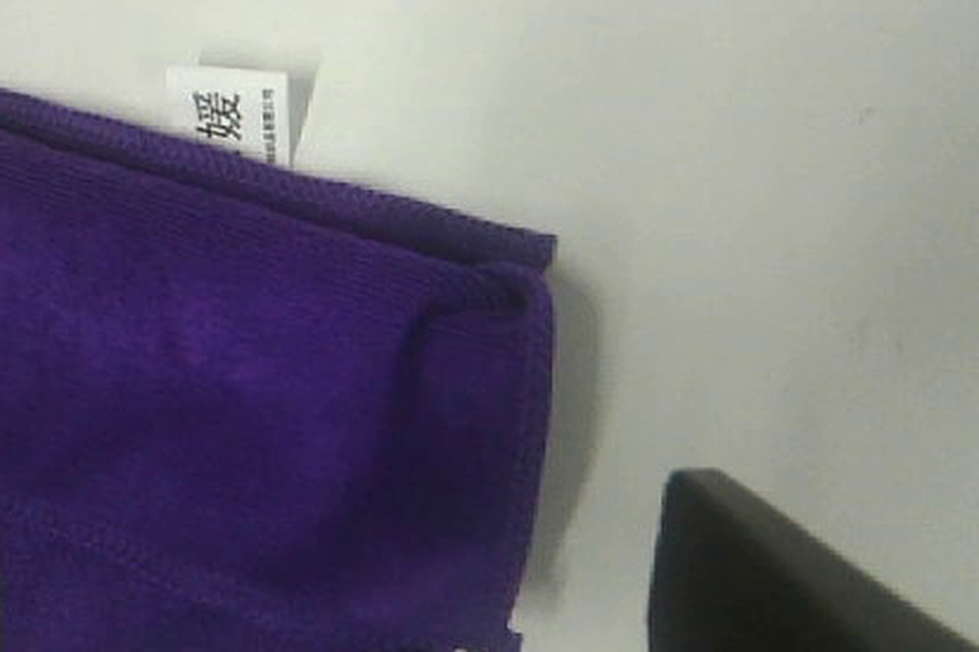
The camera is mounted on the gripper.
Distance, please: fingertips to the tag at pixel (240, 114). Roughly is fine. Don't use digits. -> Thirteen centimetres.
